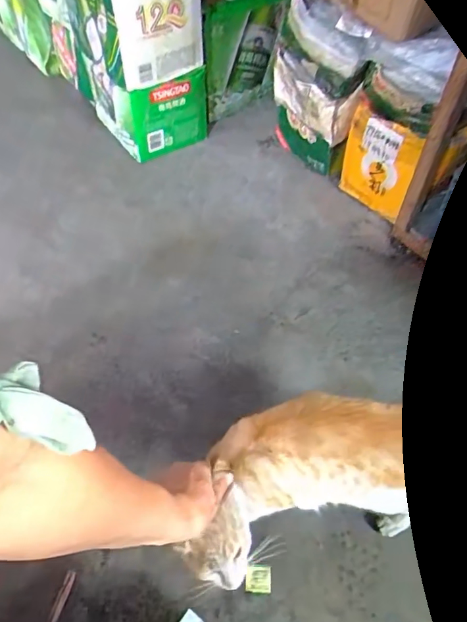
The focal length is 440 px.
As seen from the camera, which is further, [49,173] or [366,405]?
[49,173]

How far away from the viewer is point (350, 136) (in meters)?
1.021

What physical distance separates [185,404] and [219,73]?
0.907m

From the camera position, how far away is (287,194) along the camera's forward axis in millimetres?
1097

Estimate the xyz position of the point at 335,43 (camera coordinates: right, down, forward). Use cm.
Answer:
(21.6, -56.3, 93.3)

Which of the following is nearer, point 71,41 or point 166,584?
point 166,584

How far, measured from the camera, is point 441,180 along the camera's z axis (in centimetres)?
90.9

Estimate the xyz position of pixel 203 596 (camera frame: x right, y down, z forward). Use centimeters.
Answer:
(-4.2, 40.1, 62.3)

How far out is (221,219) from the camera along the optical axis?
3.409 ft

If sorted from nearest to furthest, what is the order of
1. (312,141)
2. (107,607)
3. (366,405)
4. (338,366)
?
(366,405), (107,607), (338,366), (312,141)

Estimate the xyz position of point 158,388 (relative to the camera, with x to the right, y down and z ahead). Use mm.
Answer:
(-142, 146, 835)

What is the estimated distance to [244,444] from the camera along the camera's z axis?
20.89 inches

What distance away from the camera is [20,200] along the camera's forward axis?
46.07 inches

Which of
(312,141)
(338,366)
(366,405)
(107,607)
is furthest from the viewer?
(312,141)

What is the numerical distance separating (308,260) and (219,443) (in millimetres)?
549

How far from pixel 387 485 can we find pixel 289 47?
918 mm

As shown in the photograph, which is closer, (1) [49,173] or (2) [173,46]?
(2) [173,46]

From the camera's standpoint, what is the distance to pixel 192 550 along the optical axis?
0.455 meters

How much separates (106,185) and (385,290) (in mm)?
740

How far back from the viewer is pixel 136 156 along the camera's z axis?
1.182 m

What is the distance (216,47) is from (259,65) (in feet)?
0.640

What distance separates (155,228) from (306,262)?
1.178 feet

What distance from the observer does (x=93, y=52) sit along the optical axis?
1.025m
